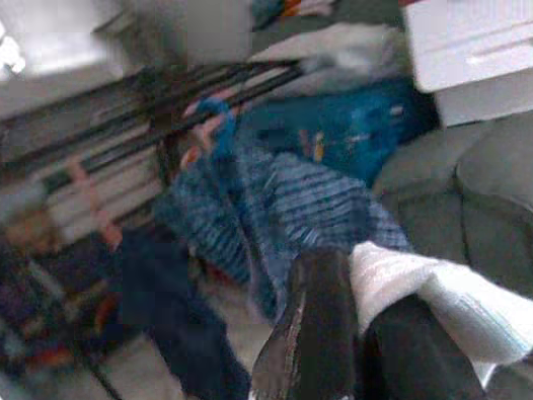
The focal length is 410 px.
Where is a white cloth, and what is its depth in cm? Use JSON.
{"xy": [439, 298], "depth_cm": 6.8}
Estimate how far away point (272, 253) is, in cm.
57.7
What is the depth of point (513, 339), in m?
0.07
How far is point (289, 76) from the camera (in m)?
0.65
